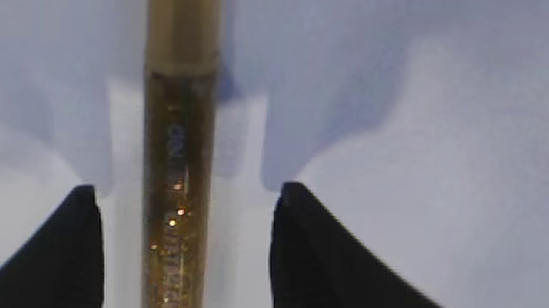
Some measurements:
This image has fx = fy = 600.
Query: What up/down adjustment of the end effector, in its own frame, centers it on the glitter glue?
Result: Up by 0.5cm
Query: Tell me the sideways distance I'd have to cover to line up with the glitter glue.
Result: Left by 0.1cm
